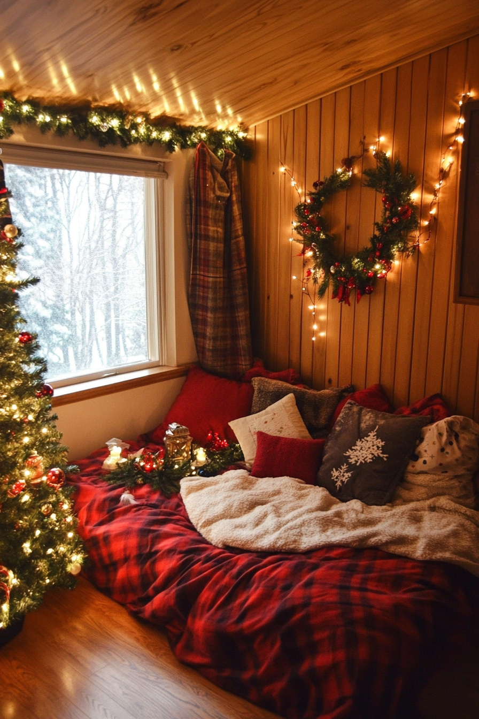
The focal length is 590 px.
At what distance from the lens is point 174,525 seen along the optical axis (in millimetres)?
2561

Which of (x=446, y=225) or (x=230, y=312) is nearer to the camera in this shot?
(x=446, y=225)

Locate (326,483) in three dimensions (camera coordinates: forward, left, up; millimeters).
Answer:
(2811, -416, -589)

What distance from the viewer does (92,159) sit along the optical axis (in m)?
3.09

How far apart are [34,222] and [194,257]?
95cm

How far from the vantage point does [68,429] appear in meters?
3.13

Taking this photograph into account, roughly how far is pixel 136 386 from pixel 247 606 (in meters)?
1.65

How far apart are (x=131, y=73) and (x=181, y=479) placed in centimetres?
187

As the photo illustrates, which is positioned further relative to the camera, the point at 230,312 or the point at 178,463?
the point at 230,312

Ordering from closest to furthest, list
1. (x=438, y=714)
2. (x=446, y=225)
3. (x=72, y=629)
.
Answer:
1. (x=438, y=714)
2. (x=72, y=629)
3. (x=446, y=225)

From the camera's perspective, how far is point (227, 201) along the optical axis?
3615 millimetres

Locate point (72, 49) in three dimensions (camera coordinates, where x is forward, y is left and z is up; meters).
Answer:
(2.22, 0.63, 1.17)

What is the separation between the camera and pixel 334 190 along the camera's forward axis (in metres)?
3.25

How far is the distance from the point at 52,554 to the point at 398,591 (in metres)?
1.35

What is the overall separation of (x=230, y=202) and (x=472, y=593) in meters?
2.49

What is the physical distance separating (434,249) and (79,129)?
1.84 meters

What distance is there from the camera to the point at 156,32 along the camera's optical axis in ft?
7.31

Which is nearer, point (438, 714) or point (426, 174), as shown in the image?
point (438, 714)

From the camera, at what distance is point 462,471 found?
2.62 metres

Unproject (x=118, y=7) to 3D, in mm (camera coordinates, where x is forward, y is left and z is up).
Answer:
(1996, 410, 1189)

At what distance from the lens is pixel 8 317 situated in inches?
84.9

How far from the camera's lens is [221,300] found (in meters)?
3.64

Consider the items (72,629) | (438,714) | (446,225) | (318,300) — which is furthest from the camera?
(318,300)
